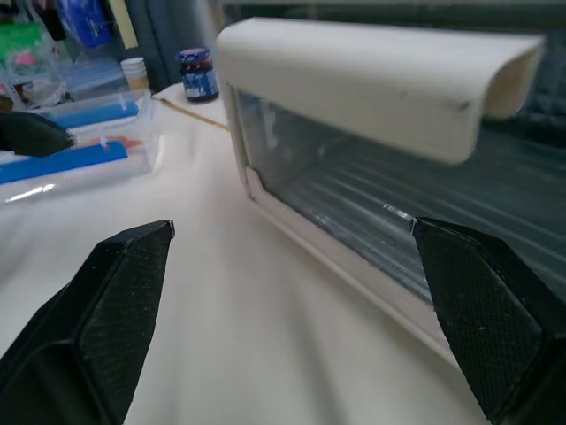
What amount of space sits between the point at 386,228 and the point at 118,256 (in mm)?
183

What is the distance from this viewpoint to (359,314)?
8.43 inches

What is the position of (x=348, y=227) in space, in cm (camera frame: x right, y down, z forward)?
(4.6, 1.2, 22.9)

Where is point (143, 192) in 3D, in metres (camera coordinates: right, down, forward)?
(-0.145, -0.018, 0.379)

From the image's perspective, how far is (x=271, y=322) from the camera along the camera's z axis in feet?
0.718

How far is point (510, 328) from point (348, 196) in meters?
0.197

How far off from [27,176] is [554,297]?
44.6cm

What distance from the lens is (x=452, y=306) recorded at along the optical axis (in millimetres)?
80

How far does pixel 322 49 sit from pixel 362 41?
0.014 metres

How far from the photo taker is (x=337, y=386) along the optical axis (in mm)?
181

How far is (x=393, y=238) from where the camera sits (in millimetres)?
214

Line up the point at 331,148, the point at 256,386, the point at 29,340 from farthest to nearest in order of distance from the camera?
the point at 331,148 > the point at 256,386 > the point at 29,340

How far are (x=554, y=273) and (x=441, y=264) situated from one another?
13.8 centimetres

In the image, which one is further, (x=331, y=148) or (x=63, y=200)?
(x=63, y=200)

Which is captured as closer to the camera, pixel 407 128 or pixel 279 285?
pixel 407 128

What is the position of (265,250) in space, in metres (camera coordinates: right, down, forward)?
(-0.009, 0.032, 0.275)

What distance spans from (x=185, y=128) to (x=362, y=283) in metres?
0.394

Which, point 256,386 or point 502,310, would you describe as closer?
point 502,310

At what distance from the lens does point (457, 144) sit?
8.2 centimetres

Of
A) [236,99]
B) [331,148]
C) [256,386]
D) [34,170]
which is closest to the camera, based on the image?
[256,386]

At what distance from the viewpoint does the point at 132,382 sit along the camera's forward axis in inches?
2.84

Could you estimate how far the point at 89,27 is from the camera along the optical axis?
96.1cm

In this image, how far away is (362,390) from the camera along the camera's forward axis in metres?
0.178
